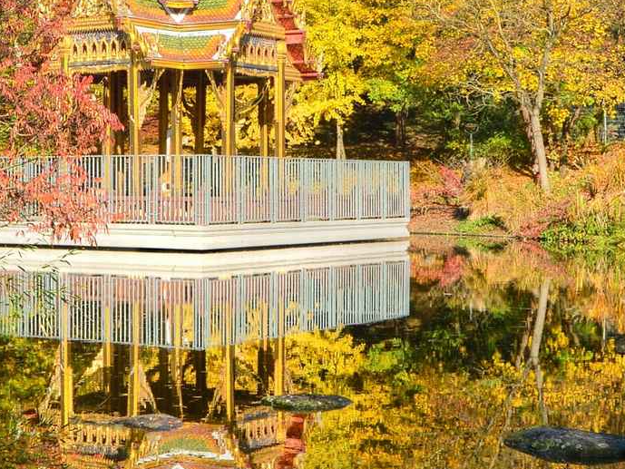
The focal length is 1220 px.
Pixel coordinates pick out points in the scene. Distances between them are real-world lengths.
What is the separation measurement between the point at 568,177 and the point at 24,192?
22.6 metres

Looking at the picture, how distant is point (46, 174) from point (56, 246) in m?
12.3

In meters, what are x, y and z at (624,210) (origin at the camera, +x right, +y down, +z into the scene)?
(7.55, -0.57, 29.03)

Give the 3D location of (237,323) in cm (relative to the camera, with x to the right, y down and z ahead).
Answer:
(-85, 100, 1387)

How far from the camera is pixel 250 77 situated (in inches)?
1046

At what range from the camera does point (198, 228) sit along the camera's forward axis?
2200cm

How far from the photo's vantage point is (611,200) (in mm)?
29187

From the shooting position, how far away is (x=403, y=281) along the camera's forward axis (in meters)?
19.6

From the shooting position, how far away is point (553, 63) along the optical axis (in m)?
34.0

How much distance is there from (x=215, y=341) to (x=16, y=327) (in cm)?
254

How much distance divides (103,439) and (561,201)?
2366 cm

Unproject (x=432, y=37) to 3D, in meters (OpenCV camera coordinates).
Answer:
(3.68, -6.05, 37.13)

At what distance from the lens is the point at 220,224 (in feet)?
73.6

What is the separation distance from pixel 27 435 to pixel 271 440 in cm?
163

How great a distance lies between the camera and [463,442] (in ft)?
26.8

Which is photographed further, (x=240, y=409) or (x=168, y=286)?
(x=168, y=286)

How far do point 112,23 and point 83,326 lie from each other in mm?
11519

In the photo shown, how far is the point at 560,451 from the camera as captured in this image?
783 cm

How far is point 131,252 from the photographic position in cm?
2265

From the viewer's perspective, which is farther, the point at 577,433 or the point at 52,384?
the point at 52,384

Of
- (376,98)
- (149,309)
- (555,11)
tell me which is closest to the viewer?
(149,309)

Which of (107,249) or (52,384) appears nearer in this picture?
(52,384)

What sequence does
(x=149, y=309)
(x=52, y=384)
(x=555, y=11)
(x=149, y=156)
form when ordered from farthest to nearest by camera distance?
(x=555, y=11) > (x=149, y=156) > (x=149, y=309) > (x=52, y=384)
